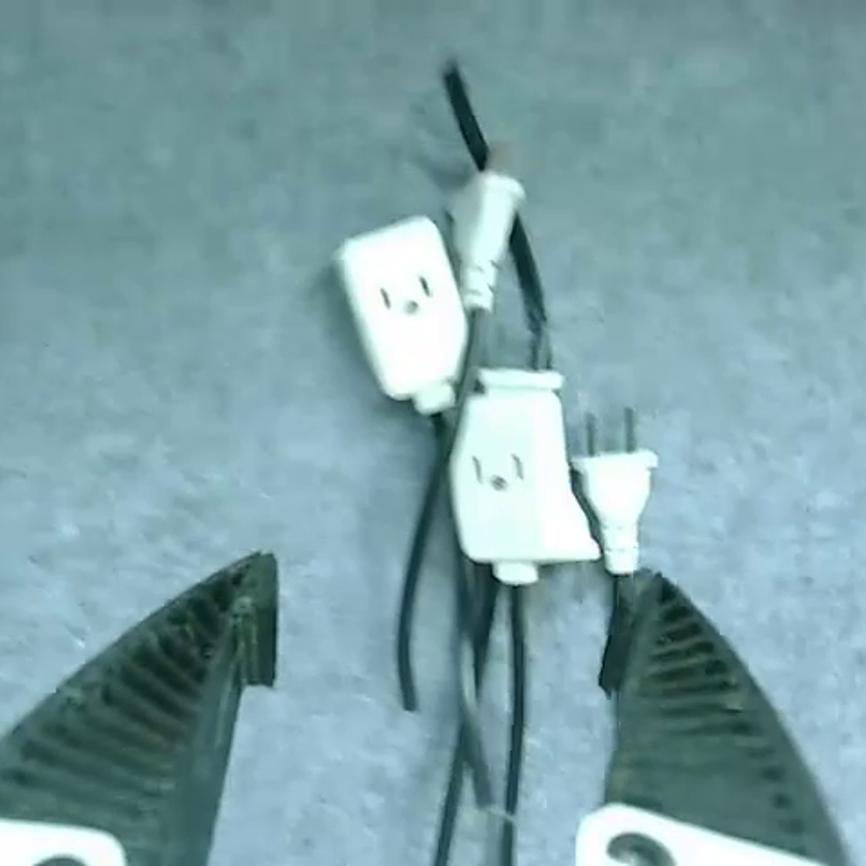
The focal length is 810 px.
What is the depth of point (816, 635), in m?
0.267
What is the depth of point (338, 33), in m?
0.253
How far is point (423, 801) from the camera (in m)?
0.260
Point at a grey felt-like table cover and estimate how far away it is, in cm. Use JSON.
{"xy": [11, 271], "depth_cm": 24.7}
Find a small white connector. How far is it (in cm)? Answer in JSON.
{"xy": [482, 206], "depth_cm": 23.9}
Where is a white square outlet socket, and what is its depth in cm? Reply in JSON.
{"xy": [401, 313], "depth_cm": 23.5}
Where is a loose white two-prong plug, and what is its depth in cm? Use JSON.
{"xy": [621, 497], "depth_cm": 24.7}
